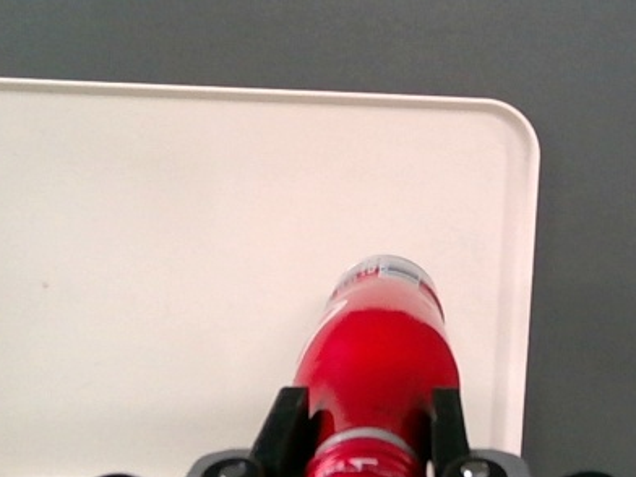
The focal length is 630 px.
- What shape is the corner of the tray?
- The corner of the tray is rounded.
- What's the distance from my viewpoint to the surface at (70, 352)?
- Approximately 0.41m
- Please compute the straight-line distance between the bottle at (373, 360) and the tray at (117, 271).
- Approximately 0.29m
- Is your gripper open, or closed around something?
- Closed around something
- Need to know if the bottle at (373, 360) is further from the camera than the tray at (117, 271). Write 1 for yes and 0 for no.
- 0
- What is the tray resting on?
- The tray is resting on a dark grey surface.
